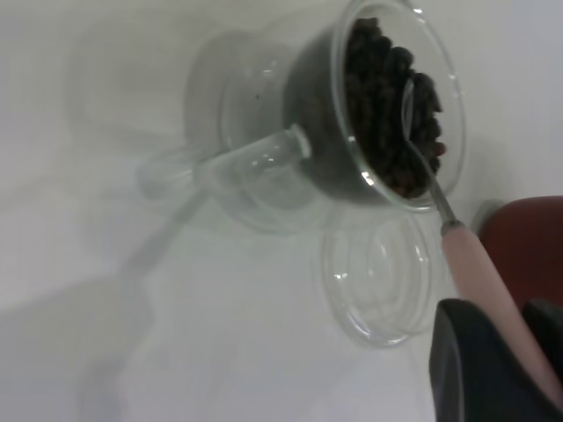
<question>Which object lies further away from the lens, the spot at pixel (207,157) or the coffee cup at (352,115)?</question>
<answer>The spot at pixel (207,157) is further.</answer>
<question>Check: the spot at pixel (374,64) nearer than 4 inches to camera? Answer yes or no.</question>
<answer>no</answer>
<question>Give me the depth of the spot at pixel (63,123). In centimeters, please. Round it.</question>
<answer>Looks like 20 centimeters.</answer>
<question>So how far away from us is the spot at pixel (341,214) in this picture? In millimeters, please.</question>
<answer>I'd estimate 301 millimeters.</answer>
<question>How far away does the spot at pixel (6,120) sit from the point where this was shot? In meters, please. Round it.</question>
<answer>It's 0.19 meters away.</answer>
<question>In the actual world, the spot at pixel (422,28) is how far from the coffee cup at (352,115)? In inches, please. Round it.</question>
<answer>8 inches</answer>
